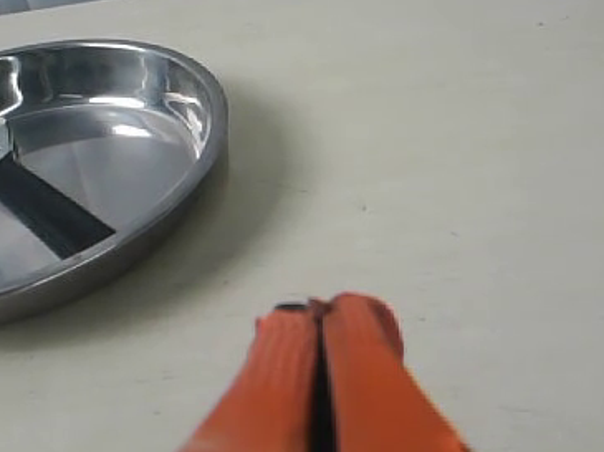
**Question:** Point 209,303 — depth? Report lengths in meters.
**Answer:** I'd estimate 0.383 metres.

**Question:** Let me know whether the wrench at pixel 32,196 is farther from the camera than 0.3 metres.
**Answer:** Yes.

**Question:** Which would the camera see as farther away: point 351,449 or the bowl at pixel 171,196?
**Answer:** The more distant is the bowl at pixel 171,196.

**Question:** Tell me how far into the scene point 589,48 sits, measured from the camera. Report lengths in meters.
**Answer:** I'd say 0.508 metres.

